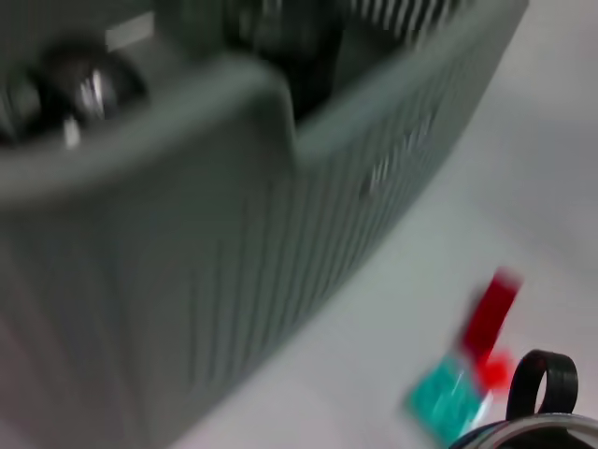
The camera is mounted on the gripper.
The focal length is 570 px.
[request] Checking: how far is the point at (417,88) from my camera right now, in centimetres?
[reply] 20.9
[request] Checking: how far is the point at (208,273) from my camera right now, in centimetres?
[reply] 16.8
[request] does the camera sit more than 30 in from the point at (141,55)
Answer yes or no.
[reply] no
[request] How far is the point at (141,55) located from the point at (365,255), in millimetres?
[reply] 236
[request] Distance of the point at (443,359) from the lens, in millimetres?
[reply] 308
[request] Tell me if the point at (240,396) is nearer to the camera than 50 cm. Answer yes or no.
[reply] yes
